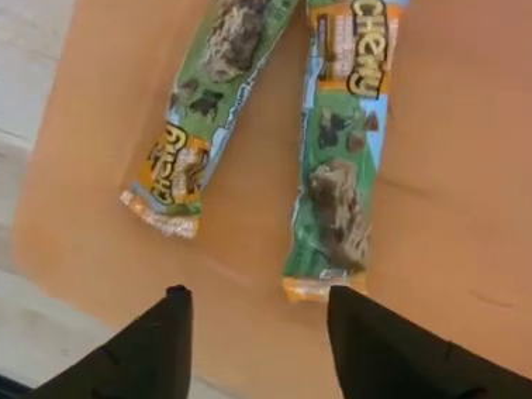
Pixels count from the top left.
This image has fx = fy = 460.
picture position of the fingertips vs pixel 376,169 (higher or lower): lower
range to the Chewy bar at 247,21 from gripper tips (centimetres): 11
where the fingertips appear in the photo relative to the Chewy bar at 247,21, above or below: below
